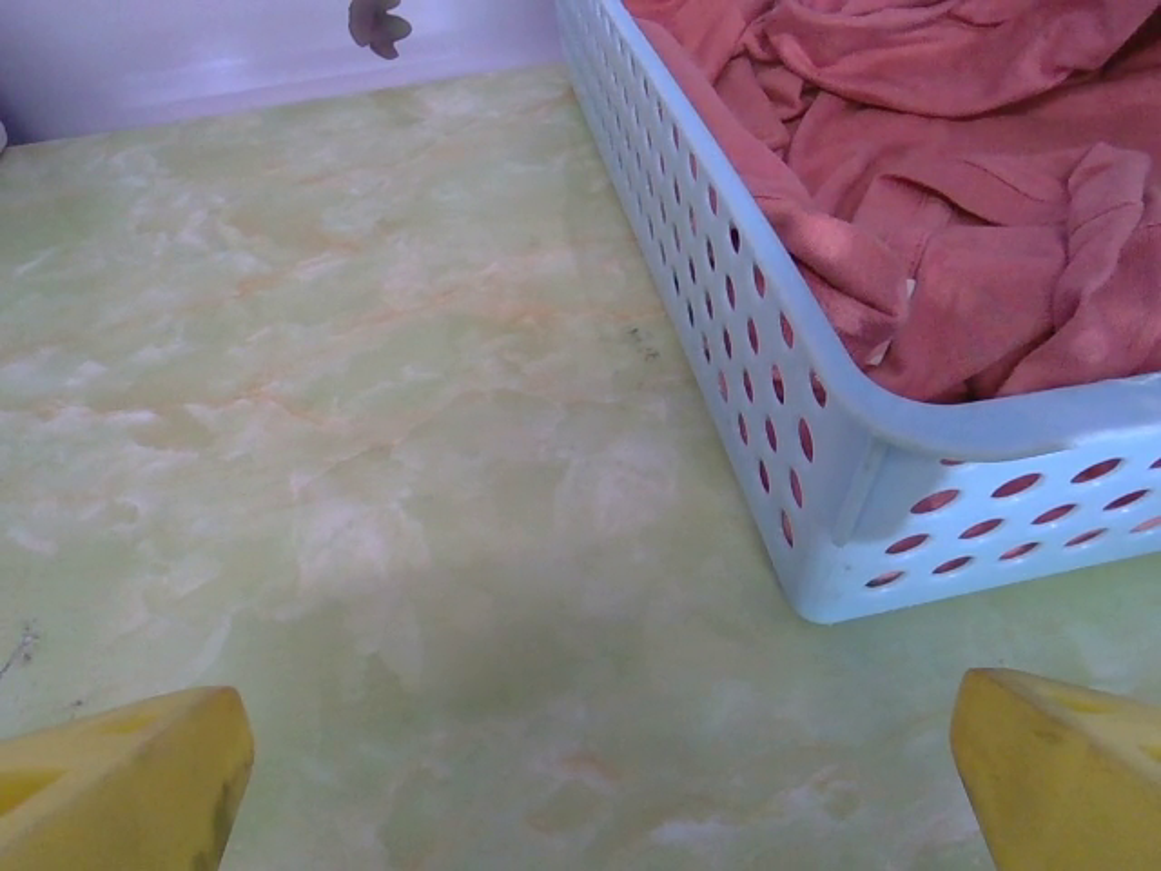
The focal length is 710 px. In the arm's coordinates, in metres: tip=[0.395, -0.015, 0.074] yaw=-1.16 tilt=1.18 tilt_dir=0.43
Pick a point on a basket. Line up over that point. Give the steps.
Basket: pixel (889, 499)
Going straight down, the gripper lands at: (619, 831)
Offset right in the picture ~ 0.047 m
Offset up in the picture ~ 0.033 m
Picture right, in the arm's axes = (cos(yaw), sin(yaw)) = (cos(-1.16), sin(-1.16)) = (0.399, -0.917)
Picture up, in the arm's axes = (-sin(yaw), cos(yaw)) = (0.917, 0.399)
Move = offset right * picture right + offset up * picture up = 0.047 * (0.399, -0.917) + 0.033 * (0.917, 0.399) = (0.049, -0.030) m
Goal = tip + move = (0.395, -0.015) + (0.049, -0.030) = (0.444, -0.045) m
Length of the move = sqrt(0.049**2 + (-0.030)**2) = 0.057 m
Lined up before the move (within 0.02 m)? 0.057 >= 0.02, so no
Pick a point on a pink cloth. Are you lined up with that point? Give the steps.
Pink cloth: pixel (949, 164)
Going straight down, the gripper lands at: (619, 831)
Offset right in the picture ~ 0.130 m
Offset up in the picture ~ 0.207 m
Picture right, in the arm's axes = (cos(yaw), sin(yaw)) = (cos(-1.16), sin(-1.16)) = (0.399, -0.917)
Picture up, in the arm's axes = (-sin(yaw), cos(yaw)) = (0.917, 0.399)
Move = offset right * picture right + offset up * picture up = 0.130 * (0.399, -0.917) + 0.207 * (0.917, 0.399) = (0.242, -0.037) m
Goal = tip + move = (0.395, -0.015) + (0.242, -0.037) = (0.637, -0.052) m
Length of the move = sqrt(0.242**2 + (-0.037)**2) = 0.245 m
Lined up (within 0.02 m)? 0.245 >= 0.02, so no
